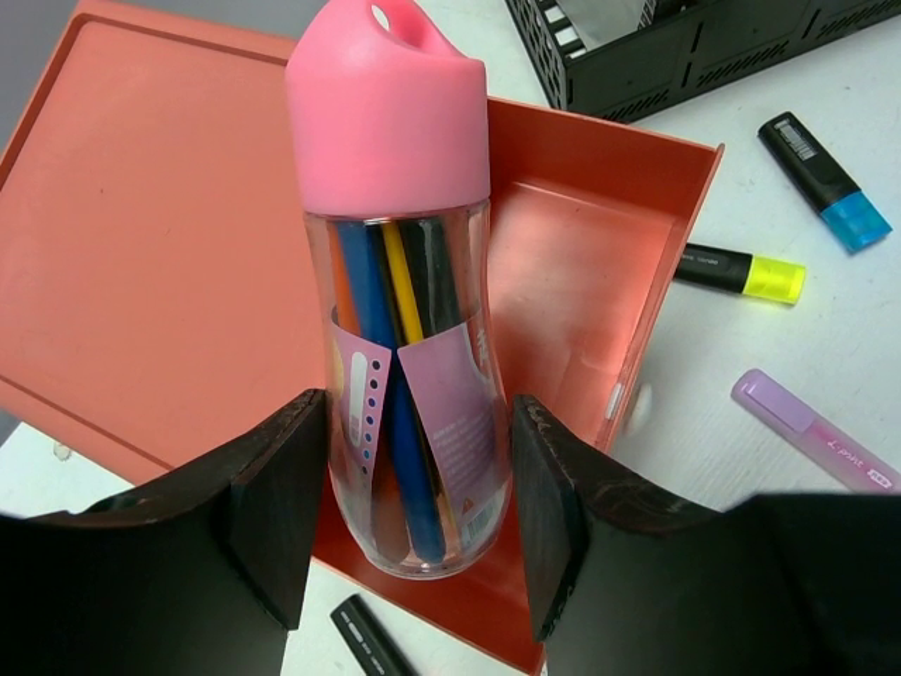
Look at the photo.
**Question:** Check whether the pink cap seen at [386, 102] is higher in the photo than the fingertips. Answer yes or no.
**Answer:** Yes.

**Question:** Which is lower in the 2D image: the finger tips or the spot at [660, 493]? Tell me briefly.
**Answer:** The spot at [660, 493] is lower in the 2D image.

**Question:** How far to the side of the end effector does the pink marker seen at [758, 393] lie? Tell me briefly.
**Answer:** Approximately 20.4 cm to the right.

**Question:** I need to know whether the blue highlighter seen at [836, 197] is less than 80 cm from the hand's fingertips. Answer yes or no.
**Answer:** yes

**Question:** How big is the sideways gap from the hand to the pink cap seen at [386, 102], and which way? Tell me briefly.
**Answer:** Just about 0.5 cm to the left.

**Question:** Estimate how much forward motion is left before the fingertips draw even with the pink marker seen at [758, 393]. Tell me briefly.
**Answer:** 11.3 cm more.

